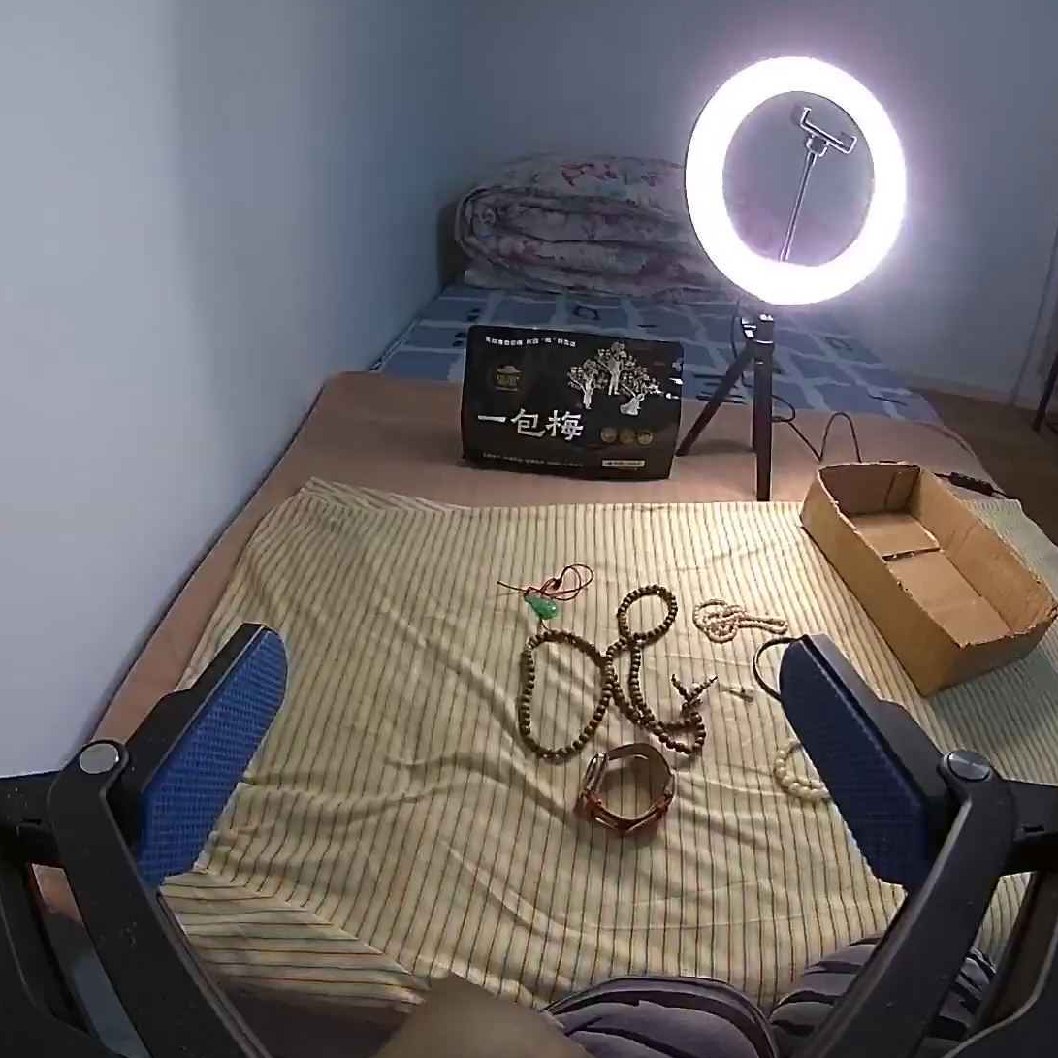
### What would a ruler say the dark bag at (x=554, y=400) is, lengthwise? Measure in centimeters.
23.7 cm

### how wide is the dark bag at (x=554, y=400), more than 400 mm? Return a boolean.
false

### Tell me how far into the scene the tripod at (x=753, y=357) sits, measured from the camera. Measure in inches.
24.2 in

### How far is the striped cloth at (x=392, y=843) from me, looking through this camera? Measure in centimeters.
29.8 cm

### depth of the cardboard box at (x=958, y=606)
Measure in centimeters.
46.2 cm

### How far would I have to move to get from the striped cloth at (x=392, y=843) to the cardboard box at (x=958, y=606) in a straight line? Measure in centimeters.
53.6 cm

